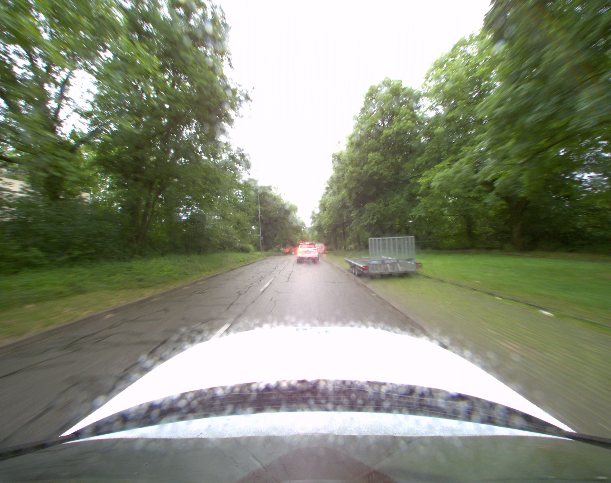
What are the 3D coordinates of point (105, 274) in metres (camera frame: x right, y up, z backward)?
(-7.44, -1.23, -8.31)

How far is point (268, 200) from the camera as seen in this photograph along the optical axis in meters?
46.0

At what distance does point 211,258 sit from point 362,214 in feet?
44.7

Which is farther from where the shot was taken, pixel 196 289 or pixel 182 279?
pixel 182 279

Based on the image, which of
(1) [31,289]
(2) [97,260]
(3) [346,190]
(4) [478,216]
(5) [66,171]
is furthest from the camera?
(4) [478,216]

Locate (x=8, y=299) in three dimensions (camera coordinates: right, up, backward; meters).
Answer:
(-6.92, -1.34, -5.25)

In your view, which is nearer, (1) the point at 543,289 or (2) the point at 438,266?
(1) the point at 543,289

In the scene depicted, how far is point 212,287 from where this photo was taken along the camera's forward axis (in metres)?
8.83

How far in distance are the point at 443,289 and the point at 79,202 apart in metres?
18.2

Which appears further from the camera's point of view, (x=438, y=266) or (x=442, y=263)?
(x=442, y=263)

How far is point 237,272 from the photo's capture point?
14.0m

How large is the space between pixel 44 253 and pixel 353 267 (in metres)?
11.9

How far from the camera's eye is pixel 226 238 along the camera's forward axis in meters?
22.2

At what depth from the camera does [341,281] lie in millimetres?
8923

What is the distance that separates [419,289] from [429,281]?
5.20 feet

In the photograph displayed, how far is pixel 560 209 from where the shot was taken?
1594 centimetres

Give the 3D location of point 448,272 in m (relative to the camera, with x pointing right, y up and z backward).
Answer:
(5.34, -1.22, -8.80)

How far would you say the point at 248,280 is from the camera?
997 cm

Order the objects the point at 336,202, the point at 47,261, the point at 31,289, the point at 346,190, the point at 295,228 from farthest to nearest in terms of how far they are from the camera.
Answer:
the point at 295,228
the point at 336,202
the point at 346,190
the point at 47,261
the point at 31,289

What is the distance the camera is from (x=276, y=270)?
13.3 meters

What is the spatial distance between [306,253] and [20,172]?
1751 cm

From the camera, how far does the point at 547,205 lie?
53.9 feet

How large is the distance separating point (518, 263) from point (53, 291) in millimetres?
17235
